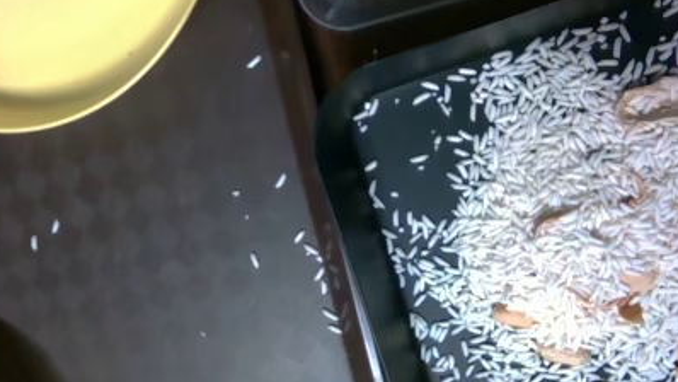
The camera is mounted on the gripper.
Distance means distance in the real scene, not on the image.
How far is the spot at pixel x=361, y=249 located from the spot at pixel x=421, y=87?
6.4 centimeters
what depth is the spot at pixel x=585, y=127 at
20.5 centimeters
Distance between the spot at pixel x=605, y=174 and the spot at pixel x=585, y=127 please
1.9 centimeters
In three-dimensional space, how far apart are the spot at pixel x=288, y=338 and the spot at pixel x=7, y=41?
17.0 centimeters
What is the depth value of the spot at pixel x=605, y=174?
20.6 centimeters
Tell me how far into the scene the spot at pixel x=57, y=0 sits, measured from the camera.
21.6 centimeters
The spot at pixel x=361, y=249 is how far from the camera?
20.9 centimeters
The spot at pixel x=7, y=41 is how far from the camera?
22.0 centimeters
